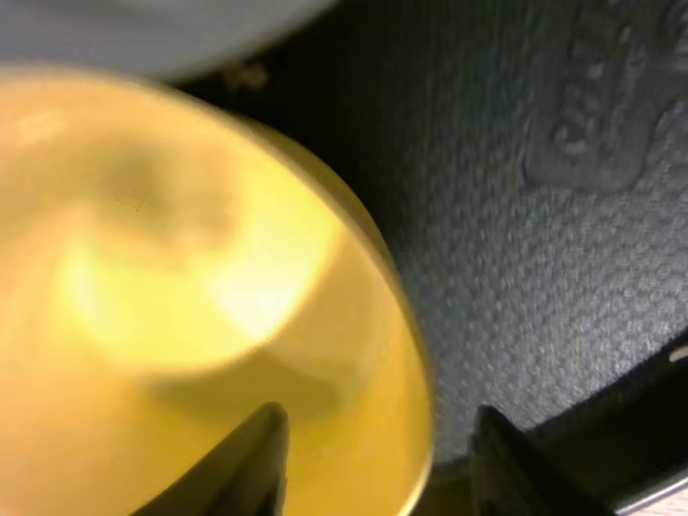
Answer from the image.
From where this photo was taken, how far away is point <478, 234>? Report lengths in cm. 11.6cm.
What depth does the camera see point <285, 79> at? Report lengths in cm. 11.1cm.
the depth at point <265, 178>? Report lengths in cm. 11.8cm.
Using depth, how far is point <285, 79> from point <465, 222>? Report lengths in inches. 2.2in.
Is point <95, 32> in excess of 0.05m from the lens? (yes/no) Yes.
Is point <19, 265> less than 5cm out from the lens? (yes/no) No.
